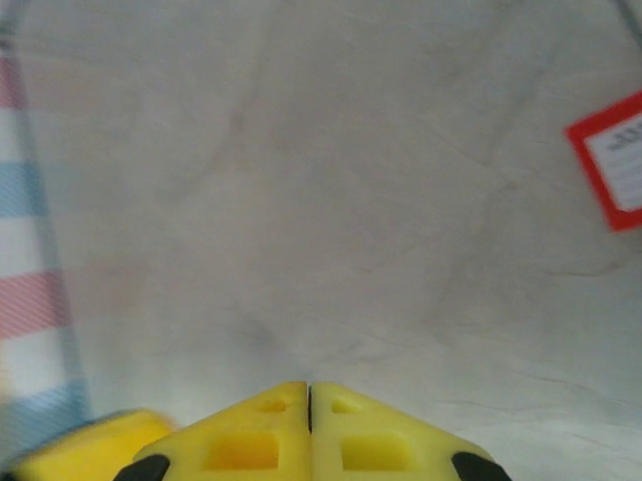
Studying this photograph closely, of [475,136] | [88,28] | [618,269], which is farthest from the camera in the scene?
[88,28]

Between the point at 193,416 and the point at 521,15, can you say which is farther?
the point at 193,416

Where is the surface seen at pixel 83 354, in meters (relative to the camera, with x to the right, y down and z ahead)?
(-0.325, 0.156, 0.600)

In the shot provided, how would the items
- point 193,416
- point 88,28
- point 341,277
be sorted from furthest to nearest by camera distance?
point 88,28 > point 193,416 > point 341,277

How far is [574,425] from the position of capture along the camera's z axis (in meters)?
0.210

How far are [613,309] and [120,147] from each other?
443mm

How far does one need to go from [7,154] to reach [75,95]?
0.244 metres

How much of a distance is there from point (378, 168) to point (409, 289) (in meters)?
0.071

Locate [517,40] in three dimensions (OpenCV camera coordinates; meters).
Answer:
(0.088, -0.090, 0.204)

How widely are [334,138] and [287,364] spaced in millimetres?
167

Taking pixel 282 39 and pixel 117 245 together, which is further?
pixel 117 245

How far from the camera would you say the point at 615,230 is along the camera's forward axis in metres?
0.173

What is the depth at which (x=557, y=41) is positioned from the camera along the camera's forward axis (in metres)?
0.194

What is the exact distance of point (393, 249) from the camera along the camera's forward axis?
0.854 ft

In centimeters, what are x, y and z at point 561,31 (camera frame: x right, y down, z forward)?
(10.2, -8.9, 19.3)

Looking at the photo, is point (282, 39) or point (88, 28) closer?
point (282, 39)

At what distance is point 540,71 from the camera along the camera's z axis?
0.200m

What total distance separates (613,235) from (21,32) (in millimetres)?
751

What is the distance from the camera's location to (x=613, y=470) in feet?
0.663

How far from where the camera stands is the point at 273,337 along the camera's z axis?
0.338 m

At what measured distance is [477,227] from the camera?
0.745ft

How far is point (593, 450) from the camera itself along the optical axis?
206 mm

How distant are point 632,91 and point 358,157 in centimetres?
13.4
